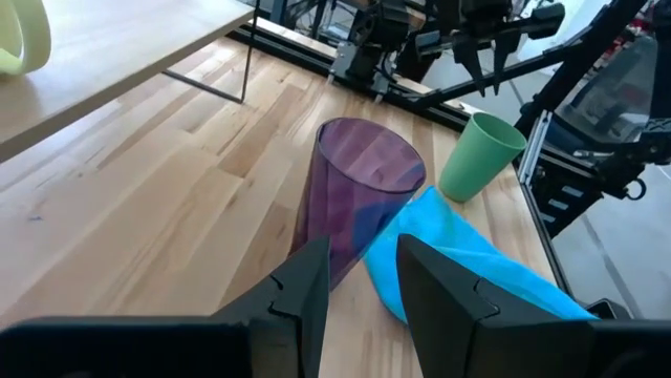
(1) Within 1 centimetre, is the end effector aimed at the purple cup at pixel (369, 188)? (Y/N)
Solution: N
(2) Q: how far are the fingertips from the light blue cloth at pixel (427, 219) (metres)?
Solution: Approximately 0.370 metres.
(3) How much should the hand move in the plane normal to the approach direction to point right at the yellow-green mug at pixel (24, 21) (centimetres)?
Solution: The sideways and vertical offset from the gripper's axis to the yellow-green mug at pixel (24, 21) is 17.8 centimetres to the left and 7.9 centimetres up.
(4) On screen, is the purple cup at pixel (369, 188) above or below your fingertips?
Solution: The purple cup at pixel (369, 188) appears above the fingertips in the shot.
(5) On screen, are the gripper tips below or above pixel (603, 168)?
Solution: The gripper tips appear below pixel (603, 168) in the picture.
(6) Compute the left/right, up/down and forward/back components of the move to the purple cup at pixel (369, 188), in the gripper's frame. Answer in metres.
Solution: Using the gripper's own axes, the move from the fingertips to the purple cup at pixel (369, 188) is 0.011 metres to the right, 0.022 metres down and 0.124 metres forward.
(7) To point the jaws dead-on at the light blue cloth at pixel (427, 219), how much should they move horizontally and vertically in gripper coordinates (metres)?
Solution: It's 0.110 metres to the right and 0.138 metres down.
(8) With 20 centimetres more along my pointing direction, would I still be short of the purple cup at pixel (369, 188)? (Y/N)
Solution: N
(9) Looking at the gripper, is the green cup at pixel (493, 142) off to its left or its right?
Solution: The answer is right.
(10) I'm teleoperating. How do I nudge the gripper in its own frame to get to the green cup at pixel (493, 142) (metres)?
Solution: Using the gripper's own axes, the move from the fingertips to the green cup at pixel (493, 142) is 0.197 metres to the right, 0.037 metres down and 0.353 metres forward.
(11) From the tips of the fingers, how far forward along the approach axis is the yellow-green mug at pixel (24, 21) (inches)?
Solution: 4.1 inches more.
